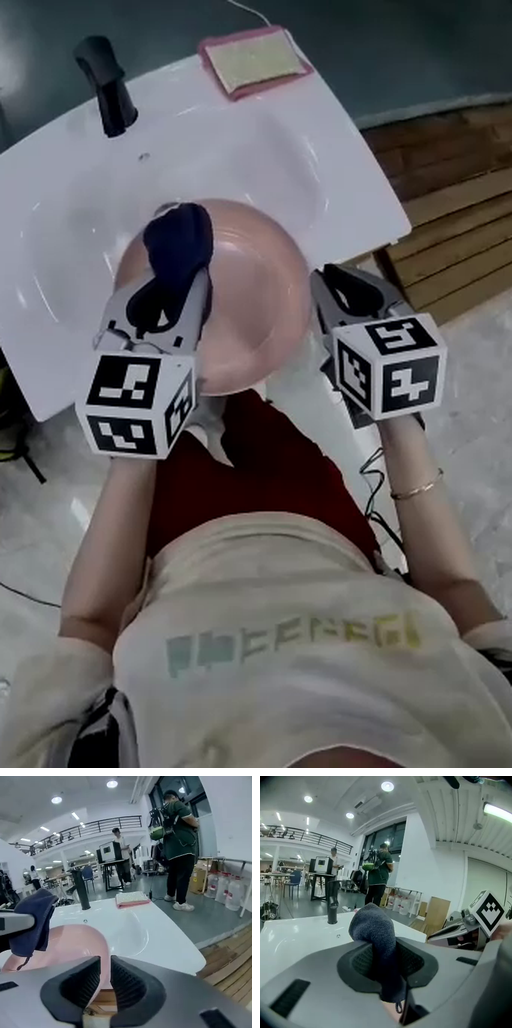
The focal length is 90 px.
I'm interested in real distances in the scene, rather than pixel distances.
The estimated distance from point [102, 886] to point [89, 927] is 3.21 meters.
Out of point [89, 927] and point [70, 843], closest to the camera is point [89, 927].
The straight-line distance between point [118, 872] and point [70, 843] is 4.02 meters.
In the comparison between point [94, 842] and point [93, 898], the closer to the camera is point [93, 898].
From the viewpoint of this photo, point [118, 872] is 2.76 meters away.
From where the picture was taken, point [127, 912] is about 0.38 meters away.
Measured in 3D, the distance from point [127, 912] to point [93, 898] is 2.08 meters.
